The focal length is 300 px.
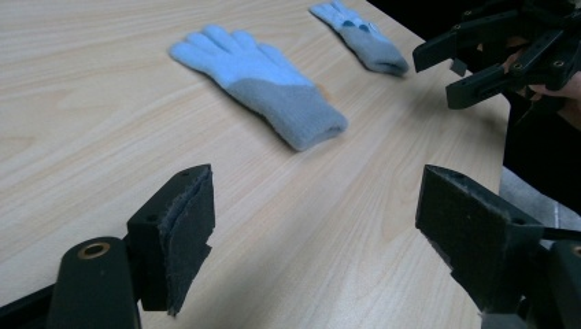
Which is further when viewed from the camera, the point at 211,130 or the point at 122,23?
the point at 122,23

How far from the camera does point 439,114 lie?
30.0 centimetres

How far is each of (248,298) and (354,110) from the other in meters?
0.175

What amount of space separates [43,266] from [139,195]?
0.144 ft

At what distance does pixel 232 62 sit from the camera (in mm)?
214

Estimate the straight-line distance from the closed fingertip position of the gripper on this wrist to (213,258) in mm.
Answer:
62

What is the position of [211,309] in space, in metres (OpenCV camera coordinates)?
(-0.033, 0.060, 0.123)

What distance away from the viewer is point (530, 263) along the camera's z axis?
66 millimetres

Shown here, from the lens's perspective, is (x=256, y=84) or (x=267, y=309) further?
(x=256, y=84)

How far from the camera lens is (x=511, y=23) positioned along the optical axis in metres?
0.250

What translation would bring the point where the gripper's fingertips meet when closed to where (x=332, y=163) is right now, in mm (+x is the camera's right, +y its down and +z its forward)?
(19, -8, 88)

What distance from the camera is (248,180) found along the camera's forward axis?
0.557 ft

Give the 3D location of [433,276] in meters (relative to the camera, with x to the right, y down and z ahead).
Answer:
(0.084, 0.066, 0.174)

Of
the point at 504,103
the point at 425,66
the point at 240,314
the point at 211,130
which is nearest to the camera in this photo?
the point at 240,314

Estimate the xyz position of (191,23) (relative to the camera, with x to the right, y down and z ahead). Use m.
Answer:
(-0.082, -0.115, 0.243)

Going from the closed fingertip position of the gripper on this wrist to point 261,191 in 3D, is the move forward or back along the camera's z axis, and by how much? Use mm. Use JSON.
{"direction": "forward", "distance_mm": 55}

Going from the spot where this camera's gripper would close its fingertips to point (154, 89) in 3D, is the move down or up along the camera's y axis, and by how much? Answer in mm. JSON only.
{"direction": "up", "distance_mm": 55}

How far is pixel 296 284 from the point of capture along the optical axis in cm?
14.2

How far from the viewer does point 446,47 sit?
0.274 m

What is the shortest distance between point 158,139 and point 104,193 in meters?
0.041

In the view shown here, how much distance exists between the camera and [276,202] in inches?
6.59

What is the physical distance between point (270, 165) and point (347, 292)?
83 mm

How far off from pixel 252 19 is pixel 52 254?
0.812ft

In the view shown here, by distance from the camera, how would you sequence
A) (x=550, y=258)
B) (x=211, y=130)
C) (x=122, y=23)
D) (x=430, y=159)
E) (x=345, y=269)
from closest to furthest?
(x=550, y=258)
(x=345, y=269)
(x=211, y=130)
(x=122, y=23)
(x=430, y=159)

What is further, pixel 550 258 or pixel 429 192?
pixel 429 192

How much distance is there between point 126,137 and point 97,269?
0.118 metres

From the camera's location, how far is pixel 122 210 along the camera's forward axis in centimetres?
13.5
